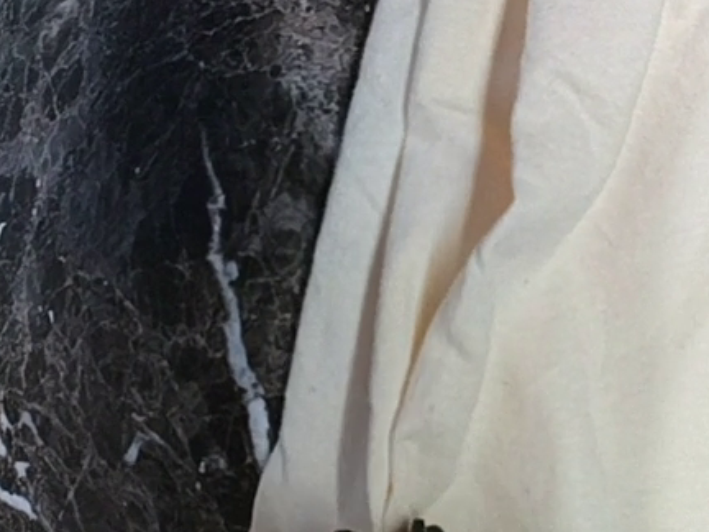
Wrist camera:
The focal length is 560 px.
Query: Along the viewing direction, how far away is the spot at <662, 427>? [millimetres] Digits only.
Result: 102
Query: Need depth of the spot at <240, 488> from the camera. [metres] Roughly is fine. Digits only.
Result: 0.13
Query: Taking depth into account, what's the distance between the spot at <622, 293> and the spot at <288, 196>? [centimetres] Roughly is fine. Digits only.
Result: 8
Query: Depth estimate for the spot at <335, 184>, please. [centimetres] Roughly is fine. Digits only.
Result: 13
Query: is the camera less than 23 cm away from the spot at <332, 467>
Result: yes
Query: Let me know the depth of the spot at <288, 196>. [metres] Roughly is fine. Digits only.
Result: 0.13
